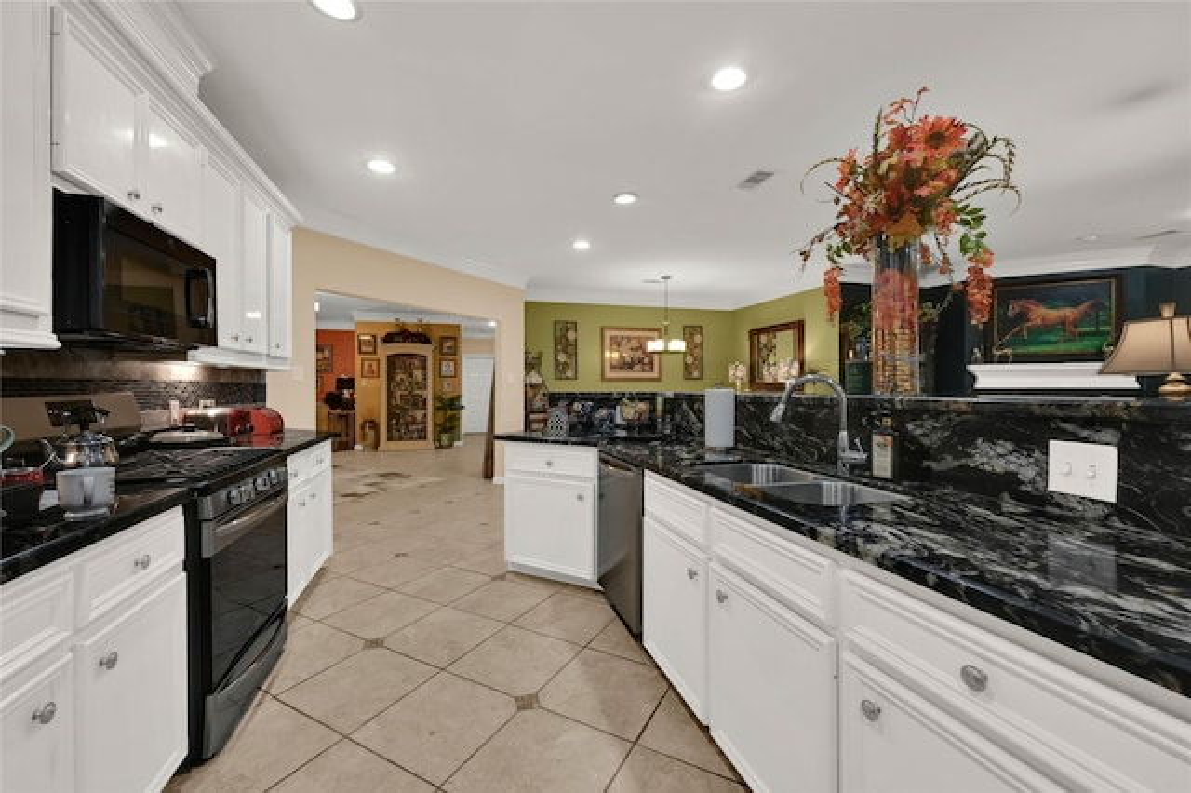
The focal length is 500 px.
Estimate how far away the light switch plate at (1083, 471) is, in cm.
114.2
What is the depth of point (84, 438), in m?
1.498
